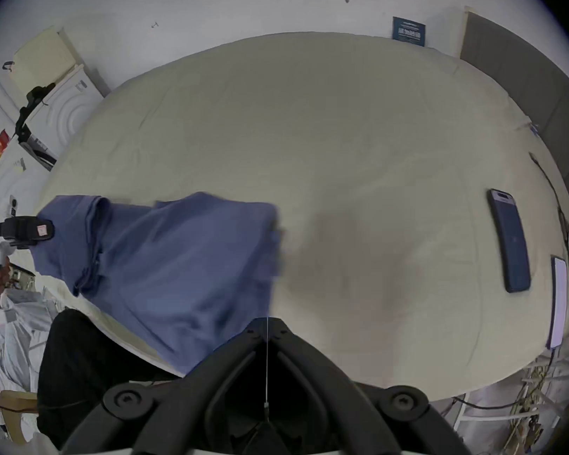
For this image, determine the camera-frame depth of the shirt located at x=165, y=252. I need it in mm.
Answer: 213 mm
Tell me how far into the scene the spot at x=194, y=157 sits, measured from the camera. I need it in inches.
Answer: 10.9 in
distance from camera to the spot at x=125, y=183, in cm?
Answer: 28.4 cm
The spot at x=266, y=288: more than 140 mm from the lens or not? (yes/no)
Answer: Yes
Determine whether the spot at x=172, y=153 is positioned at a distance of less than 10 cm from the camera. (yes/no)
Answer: No
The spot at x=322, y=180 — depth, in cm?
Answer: 23.1 cm
